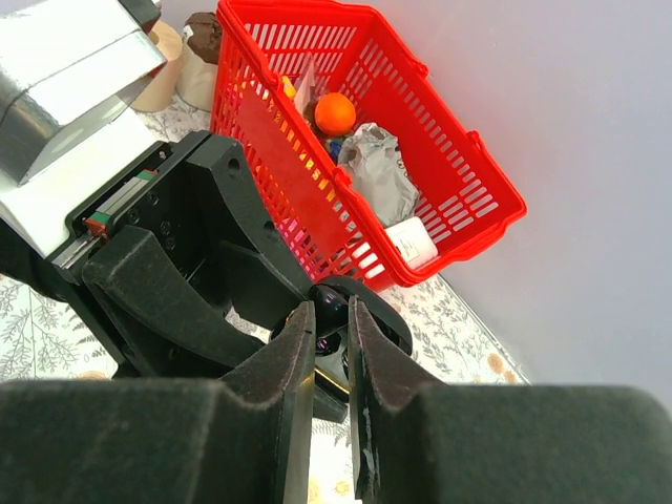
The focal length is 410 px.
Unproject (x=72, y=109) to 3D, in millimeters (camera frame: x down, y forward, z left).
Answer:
(-32, 89, 58)

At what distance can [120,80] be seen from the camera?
0.098 meters

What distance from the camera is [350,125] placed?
75.1 centimetres

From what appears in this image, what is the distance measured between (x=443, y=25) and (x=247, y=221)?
641 mm

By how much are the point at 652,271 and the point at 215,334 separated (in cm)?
70.4

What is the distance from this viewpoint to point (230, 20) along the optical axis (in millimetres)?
514

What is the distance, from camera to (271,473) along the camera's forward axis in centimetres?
6.1

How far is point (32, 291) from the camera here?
483mm

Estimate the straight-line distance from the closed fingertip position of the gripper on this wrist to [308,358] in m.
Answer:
0.051

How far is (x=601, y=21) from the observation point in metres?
0.540

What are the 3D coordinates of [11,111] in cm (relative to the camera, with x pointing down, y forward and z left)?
(-3.0, 8.5, 6.8)

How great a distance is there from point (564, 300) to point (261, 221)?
70.7cm

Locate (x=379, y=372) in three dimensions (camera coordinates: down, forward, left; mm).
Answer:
(23, 83, -9)

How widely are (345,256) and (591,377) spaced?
554 millimetres

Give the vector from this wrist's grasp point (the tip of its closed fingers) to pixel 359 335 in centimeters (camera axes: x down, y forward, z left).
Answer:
(0.1, -4.2, -0.7)

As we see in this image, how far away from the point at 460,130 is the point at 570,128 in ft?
0.526

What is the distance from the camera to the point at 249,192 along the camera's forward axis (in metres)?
0.170

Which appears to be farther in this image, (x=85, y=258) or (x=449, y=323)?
(x=449, y=323)

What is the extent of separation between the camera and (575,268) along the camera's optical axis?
69.1cm

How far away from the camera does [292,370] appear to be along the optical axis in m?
0.084

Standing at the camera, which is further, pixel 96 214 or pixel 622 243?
pixel 622 243

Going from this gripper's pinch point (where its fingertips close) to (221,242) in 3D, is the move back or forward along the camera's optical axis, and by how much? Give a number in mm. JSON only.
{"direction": "forward", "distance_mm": 27}

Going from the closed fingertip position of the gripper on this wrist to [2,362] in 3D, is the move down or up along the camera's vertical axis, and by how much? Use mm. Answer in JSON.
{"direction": "down", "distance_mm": 95}

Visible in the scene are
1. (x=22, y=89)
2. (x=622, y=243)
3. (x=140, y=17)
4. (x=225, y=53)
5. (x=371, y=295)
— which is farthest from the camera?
(x=622, y=243)

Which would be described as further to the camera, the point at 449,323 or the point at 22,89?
the point at 449,323

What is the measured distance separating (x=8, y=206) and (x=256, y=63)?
0.447 metres

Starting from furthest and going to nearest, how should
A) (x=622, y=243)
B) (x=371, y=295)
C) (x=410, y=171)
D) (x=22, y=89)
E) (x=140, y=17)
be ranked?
(x=410, y=171), (x=622, y=243), (x=371, y=295), (x=140, y=17), (x=22, y=89)
